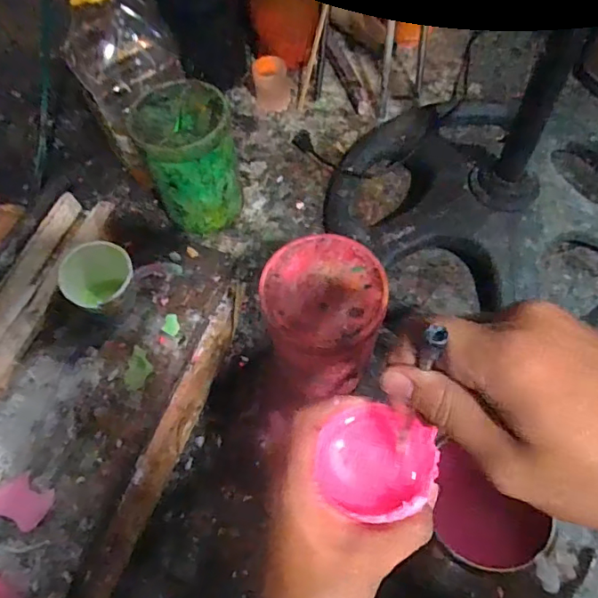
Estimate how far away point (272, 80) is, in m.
0.885
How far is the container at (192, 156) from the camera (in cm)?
75.6
